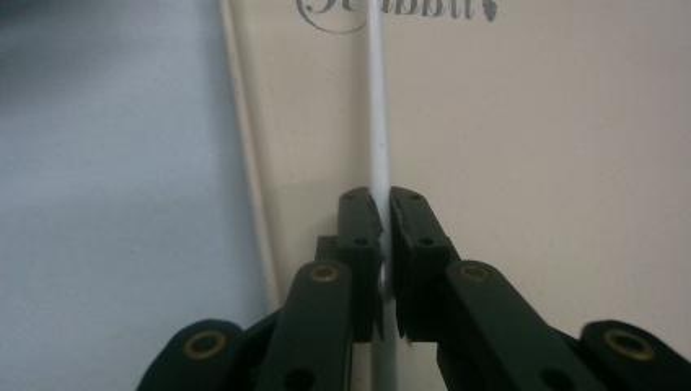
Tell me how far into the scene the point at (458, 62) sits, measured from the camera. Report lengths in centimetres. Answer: 15.1
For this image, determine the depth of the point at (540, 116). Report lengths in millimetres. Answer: 157
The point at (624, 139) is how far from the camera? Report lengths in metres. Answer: 0.171
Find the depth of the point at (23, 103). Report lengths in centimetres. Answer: 9.8
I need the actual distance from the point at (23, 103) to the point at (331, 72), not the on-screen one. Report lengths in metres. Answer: 0.093
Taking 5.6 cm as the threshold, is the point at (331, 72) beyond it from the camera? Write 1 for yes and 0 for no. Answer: 1
